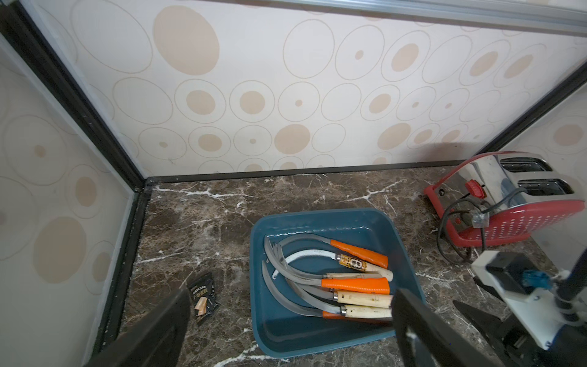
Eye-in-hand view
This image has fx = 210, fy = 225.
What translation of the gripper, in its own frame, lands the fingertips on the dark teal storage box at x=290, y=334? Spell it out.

Zero centimetres left, thirty-five centimetres down and seventeen centimetres forward

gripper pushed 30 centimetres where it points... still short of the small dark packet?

No

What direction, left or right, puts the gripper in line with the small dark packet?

Left

